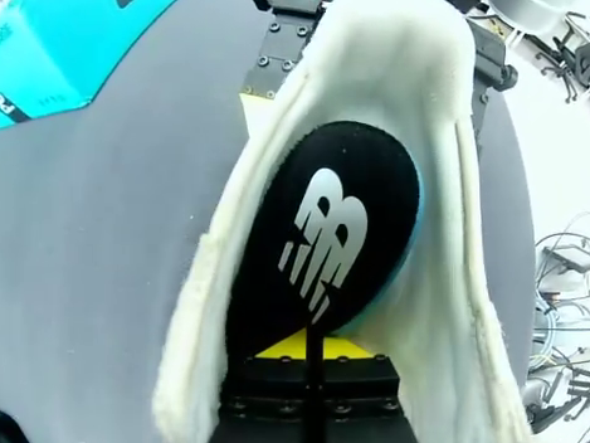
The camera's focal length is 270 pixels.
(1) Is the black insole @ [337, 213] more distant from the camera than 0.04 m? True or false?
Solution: true
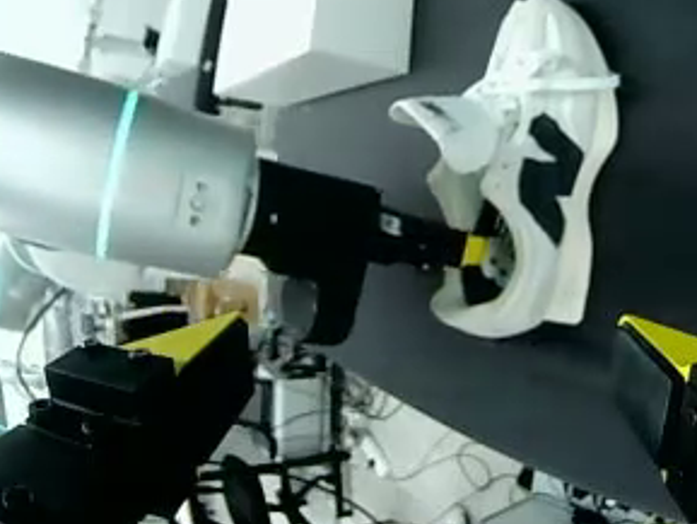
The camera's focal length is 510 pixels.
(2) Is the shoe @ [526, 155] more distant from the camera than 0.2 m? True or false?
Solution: true
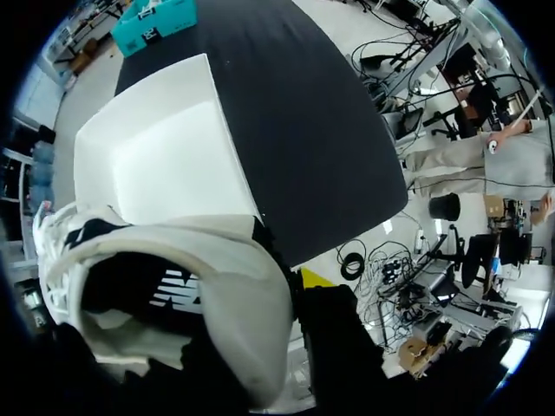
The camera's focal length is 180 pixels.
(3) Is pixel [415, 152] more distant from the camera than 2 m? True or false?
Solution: false
